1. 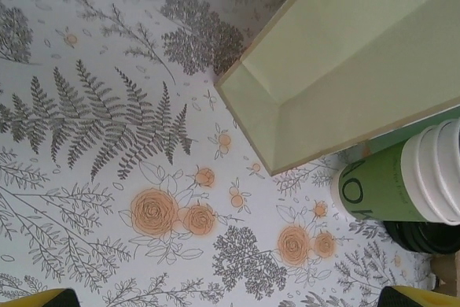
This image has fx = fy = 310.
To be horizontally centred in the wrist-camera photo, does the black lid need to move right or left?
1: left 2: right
1

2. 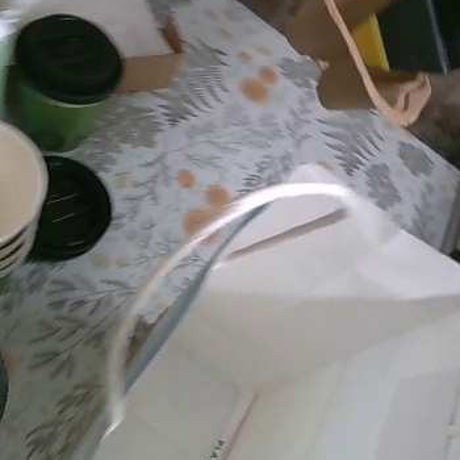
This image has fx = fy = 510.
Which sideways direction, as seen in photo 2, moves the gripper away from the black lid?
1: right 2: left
1

